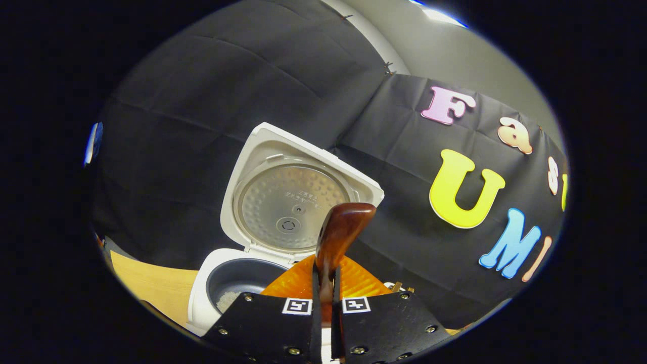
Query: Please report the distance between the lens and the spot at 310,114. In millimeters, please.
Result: 763 millimeters
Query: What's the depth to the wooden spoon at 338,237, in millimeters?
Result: 93 millimeters
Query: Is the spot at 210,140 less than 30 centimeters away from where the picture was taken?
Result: no
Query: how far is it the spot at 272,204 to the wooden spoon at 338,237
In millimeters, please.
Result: 167 millimeters
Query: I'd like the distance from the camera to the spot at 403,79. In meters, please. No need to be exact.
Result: 0.86 meters
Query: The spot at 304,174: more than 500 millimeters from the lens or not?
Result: no
